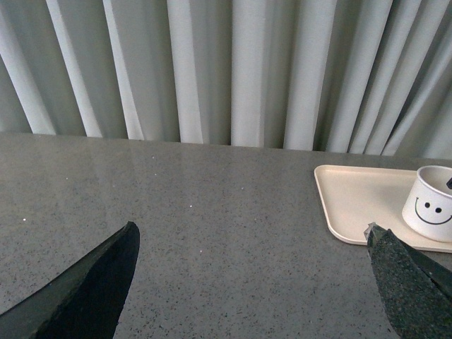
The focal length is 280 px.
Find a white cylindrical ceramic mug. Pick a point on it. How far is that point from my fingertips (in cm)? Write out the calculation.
Where the fingertips would meet: pixel (250, 233), depth ≈ 10.2 cm
White cylindrical ceramic mug: pixel (427, 208), depth ≈ 41.5 cm
Forward = object depth - fingertip depth = 41.5 - 10.2 = 31.3 cm
Right of the fingertips ≈ 29.2 cm
Down from the fingertips ≈ 3.0 cm
Total distance = sqrt(forward^2 + right^2 + down^2) = sqrt(31.3^2 + 29.2^2 + 3.0^2) = 42.9 cm
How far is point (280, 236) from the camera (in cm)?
43.3
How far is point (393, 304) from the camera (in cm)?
8.5
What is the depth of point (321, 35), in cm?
53.3
